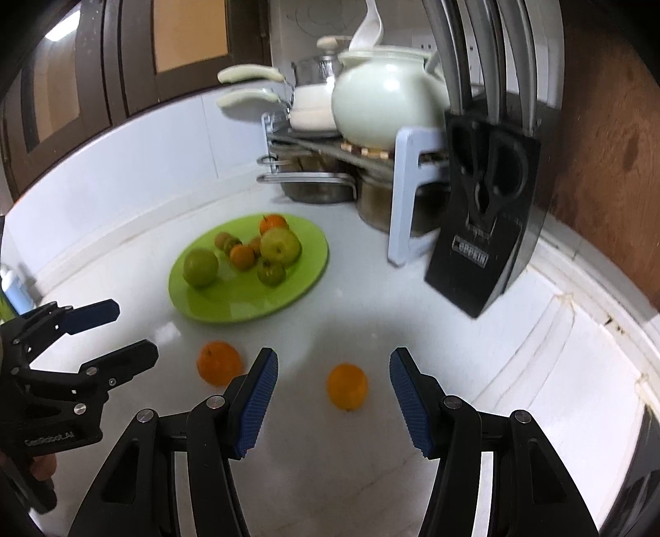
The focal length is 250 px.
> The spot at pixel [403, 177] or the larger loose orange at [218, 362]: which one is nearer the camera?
the larger loose orange at [218, 362]
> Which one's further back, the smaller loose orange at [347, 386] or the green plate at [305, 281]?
the green plate
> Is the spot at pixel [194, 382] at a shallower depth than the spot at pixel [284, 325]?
yep
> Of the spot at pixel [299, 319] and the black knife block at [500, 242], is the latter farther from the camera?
nope
